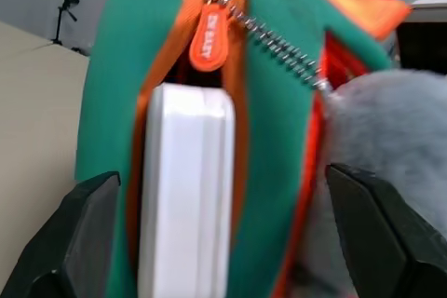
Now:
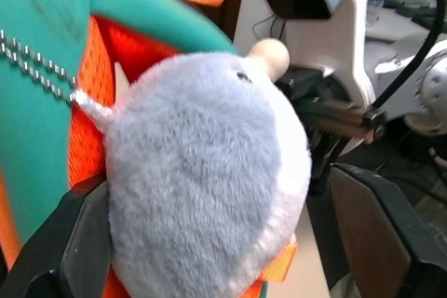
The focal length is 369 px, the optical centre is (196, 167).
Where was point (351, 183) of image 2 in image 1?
on the gripper
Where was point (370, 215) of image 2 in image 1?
on the gripper
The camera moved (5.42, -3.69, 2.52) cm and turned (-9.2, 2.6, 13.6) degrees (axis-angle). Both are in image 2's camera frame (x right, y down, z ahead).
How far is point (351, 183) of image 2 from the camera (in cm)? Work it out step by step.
Same point in image 1: it moves with the camera, so can't triangulate
Depth by eye: about 10.6 cm
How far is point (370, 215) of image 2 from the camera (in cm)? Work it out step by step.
Same point in image 1: it moves with the camera, so can't triangulate
Depth by eye: about 9.3 cm
